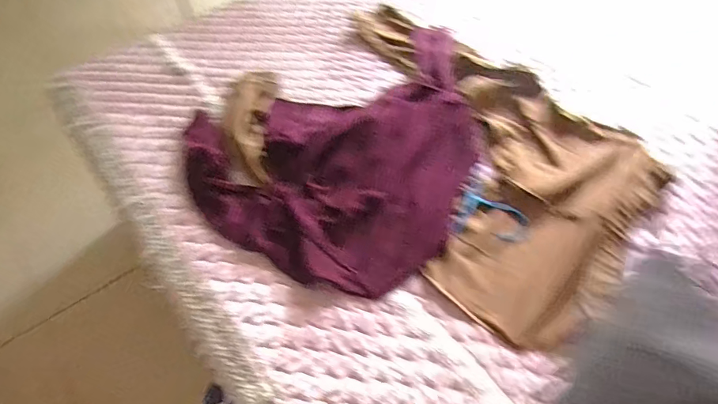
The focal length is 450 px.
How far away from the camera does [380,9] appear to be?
1003 millimetres

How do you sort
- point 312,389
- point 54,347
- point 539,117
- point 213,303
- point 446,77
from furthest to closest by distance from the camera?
point 54,347
point 446,77
point 539,117
point 213,303
point 312,389

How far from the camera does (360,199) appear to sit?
0.674 m

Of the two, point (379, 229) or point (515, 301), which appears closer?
point (515, 301)

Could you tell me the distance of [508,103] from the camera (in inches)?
30.91

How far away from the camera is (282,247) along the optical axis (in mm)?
644

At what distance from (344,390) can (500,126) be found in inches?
19.21

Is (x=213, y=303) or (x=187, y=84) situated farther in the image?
(x=187, y=84)

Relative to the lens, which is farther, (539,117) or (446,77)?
(446,77)

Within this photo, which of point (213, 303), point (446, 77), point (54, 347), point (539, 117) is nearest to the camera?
point (213, 303)

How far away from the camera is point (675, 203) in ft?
2.213

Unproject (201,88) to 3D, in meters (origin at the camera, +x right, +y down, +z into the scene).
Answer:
(-0.309, -0.221, 0.875)

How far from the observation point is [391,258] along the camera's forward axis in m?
0.648

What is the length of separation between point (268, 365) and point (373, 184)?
299 millimetres

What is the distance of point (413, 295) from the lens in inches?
23.68

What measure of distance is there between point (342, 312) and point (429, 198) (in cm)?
21.5

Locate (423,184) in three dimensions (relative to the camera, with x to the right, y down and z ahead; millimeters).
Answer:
(99, -26, 695)

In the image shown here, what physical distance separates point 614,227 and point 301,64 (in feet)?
2.061

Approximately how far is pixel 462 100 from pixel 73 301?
1012 millimetres

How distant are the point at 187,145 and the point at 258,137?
12.8cm

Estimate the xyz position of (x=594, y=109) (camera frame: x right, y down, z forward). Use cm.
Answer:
(41.4, -16.3, 80.9)

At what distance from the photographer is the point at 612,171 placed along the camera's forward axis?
0.690 m

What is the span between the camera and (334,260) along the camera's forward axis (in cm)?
64.1
